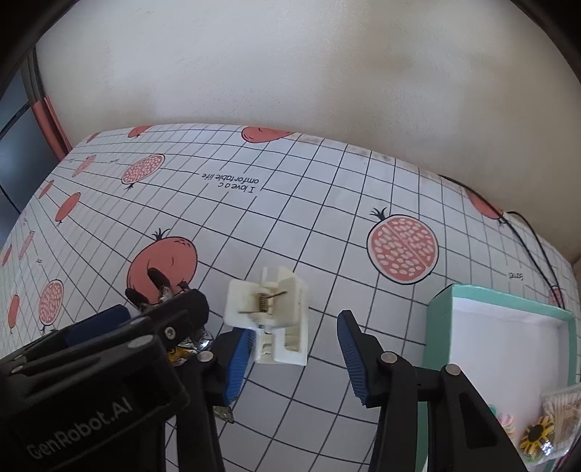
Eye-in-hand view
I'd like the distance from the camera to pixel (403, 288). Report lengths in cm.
The camera sees pixel (403, 288) at a depth of 14.4 cm.
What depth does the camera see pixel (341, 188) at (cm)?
The camera depth at pixel (341, 188) is 19.4 cm.
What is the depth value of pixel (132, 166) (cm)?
In this image, the depth of pixel (132, 166) is roughly 23.8 cm.
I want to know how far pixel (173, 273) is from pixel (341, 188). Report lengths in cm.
A straight line from pixel (173, 273) to pixel (341, 188) would be 16.0 cm long.
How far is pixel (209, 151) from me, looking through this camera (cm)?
Pixel (209, 151) has a depth from the camera of 23.5 cm.
